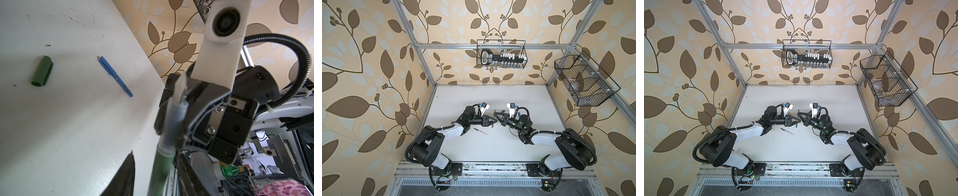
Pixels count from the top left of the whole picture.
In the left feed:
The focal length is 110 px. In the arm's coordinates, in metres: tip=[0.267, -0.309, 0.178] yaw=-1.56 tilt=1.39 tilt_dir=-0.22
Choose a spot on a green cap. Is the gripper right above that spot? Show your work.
Green cap: pixel (42, 71)
Going straight down, the gripper lands at: (72, 188)
Error right in the image ≈ -0.127 m
Error up in the image ≈ 0.133 m
Image right, in the arm's axes = (cos(yaw), sin(yaw)) = (cos(-1.56), sin(-1.56)) = (0.011, -1.000)
Image up, in the arm's axes = (-sin(yaw), cos(yaw)) = (1.000, 0.011)
Move = error right · image right + error up · image up = -0.127 · (0.011, -1.000) + 0.133 · (1.000, 0.011) = (0.132, 0.128) m
Target = tip + move = (0.267, -0.309) + (0.132, 0.128) = (0.399, -0.181) m
Length of the move = √(0.132² + 0.128²) = 0.184 m
Lined up (within 0.02 m)? 0.184 ≥ 0.02, so no
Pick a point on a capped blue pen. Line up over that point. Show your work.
Capped blue pen: pixel (115, 76)
Going straight down, the gripper lands at: (72, 188)
Error right in the image ≈ -0.015 m (measured in the arm's xy plane; from this camera angle, the point appears right of the landing spot)
Error up in the image ≈ 0.247 m
Image right, in the arm's axes = (cos(yaw), sin(yaw)) = (cos(-1.56), sin(-1.56)) = (0.011, -1.000)
Image up, in the arm's axes = (-sin(yaw), cos(yaw)) = (1.000, 0.011)
Move = error right · image right + error up · image up = -0.015 · (0.011, -1.000) + 0.247 · (1.000, 0.011) = (0.247, 0.018) m
Target = tip + move = (0.267, -0.309) + (0.247, 0.018) = (0.514, -0.291) m
Length of the move = √(0.247² + 0.018²) = 0.248 m
Lined up before the move (within 0.02 m)? 0.248 ≥ 0.02, so no
